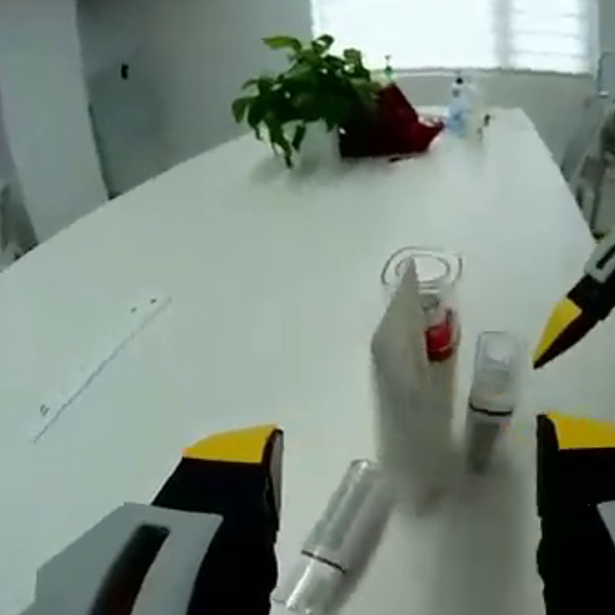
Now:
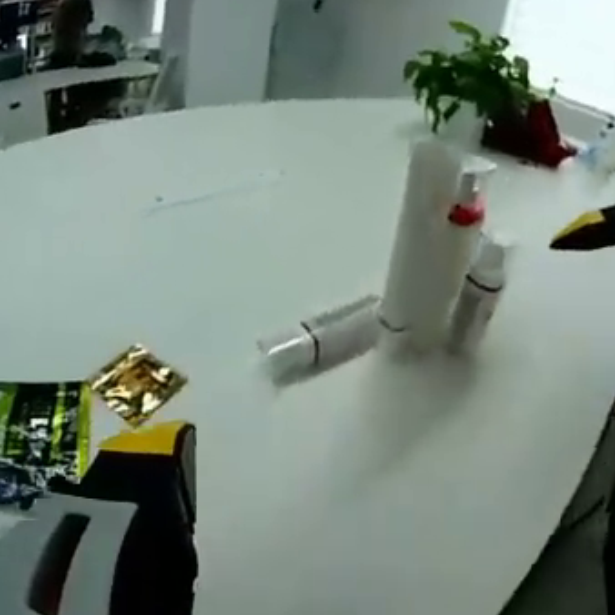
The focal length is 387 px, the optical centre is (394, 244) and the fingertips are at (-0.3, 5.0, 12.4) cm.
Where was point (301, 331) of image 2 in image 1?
[306, 560]
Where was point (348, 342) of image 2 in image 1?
[366, 535]
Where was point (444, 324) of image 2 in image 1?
[454, 449]
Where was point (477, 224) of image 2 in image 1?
[457, 346]
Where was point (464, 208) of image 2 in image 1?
[438, 336]
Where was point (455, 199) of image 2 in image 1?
[424, 329]
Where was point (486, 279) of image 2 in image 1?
[494, 404]
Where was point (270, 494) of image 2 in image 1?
out of view
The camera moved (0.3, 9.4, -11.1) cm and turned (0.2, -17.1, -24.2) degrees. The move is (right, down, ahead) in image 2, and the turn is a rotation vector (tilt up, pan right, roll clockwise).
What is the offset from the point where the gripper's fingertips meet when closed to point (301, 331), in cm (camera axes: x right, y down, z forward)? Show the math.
Same point in image 1: (306, 560)
Lens distortion: too large to triangulate
Estimated depth ≈ 29.8 cm
Right of the camera ≈ -7.5 cm
Down from the camera ≈ 7.0 cm
From the fingertips = (right, down, depth) − fingertips = (-7.5, 7.0, 29.8) − (-0.3, 5.0, 12.4) = (-7.2, 2.0, 17.4) cm
Between the fingers? no
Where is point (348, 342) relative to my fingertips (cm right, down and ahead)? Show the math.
Same point in image 1: (366, 535)
Lens distortion: too large to triangulate
Estimated depth ≈ 31.7 cm
Right of the camera ≈ -3.9 cm
Down from the camera ≈ 8.3 cm
From the fingertips = (right, down, depth) − fingertips = (-3.9, 8.3, 31.7) − (-0.3, 5.0, 12.4) = (-3.6, 3.3, 19.3) cm
Between the fingers? no
